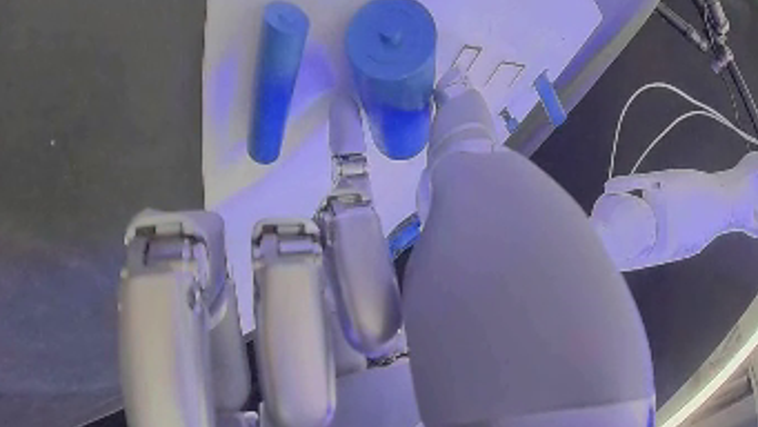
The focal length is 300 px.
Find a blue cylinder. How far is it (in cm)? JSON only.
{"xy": [281, 41], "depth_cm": 7.8}
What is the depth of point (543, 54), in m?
0.262
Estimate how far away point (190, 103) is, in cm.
8.9
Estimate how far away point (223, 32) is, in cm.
7.6
